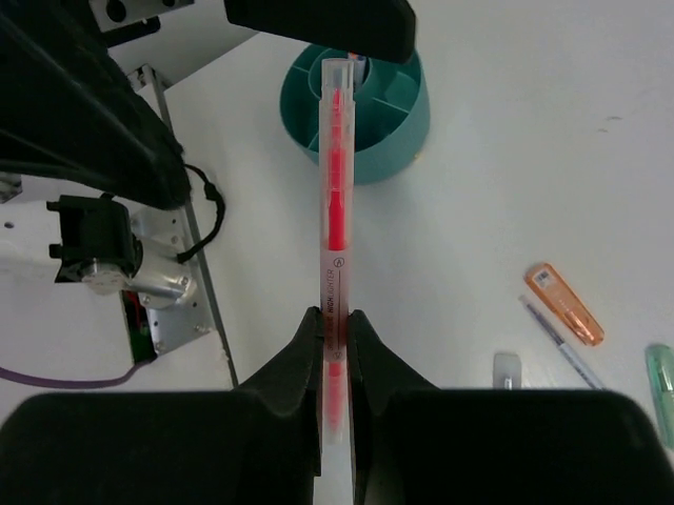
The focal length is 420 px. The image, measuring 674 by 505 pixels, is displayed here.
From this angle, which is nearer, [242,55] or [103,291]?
[103,291]

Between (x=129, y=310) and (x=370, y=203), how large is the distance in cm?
34.7

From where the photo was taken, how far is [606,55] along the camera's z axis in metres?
0.428

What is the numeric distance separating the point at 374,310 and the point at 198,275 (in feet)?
0.747

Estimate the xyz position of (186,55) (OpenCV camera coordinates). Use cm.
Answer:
(-25.2, -32.3, 65.5)

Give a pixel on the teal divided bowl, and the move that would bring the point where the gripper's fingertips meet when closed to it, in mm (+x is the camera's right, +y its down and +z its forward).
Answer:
[400,126], offset (54, -141, 229)

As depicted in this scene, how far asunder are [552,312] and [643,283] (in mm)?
83

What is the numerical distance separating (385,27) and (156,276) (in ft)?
1.417

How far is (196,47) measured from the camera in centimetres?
65.0

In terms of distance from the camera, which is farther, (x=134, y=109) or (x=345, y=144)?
(x=345, y=144)

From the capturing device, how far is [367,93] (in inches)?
15.11

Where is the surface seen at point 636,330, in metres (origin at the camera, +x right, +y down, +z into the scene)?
(0.261, 0.065, 0.366)

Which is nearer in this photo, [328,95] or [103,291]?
[328,95]

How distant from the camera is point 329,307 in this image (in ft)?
0.458

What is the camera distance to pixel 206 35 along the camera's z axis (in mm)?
641

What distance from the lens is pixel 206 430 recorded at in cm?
3.3

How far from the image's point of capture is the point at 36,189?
2.100ft

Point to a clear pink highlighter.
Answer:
(334,200)

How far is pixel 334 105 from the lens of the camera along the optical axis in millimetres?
108
